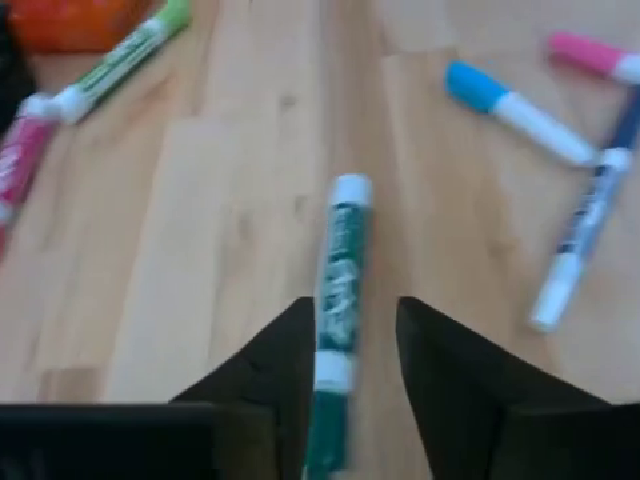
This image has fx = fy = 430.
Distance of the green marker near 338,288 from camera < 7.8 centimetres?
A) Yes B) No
B

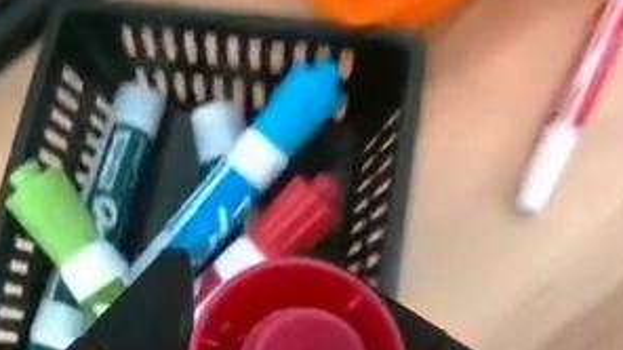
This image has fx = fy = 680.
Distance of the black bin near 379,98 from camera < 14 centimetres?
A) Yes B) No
B

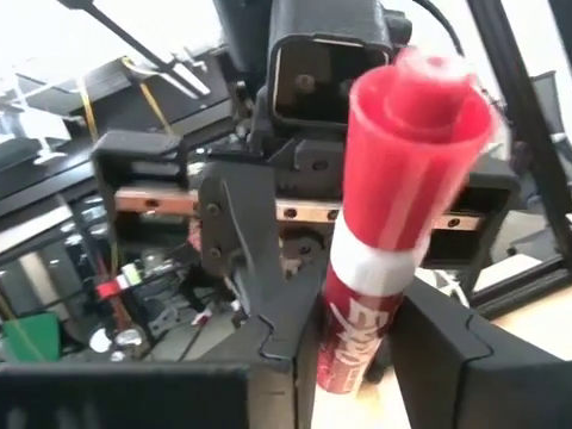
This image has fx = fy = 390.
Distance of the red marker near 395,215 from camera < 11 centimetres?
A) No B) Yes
B

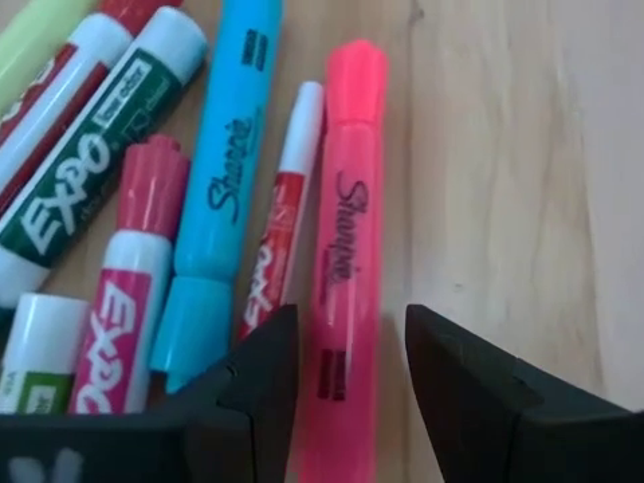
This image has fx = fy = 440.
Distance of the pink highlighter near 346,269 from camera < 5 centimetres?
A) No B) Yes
A

